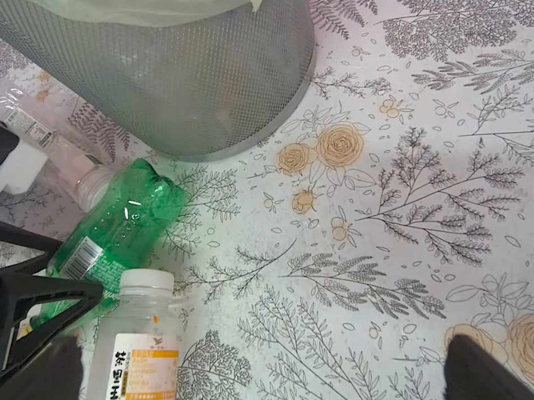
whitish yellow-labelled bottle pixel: column 140, row 375
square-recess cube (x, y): No square-recess cube visible.
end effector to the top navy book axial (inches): Not in view.
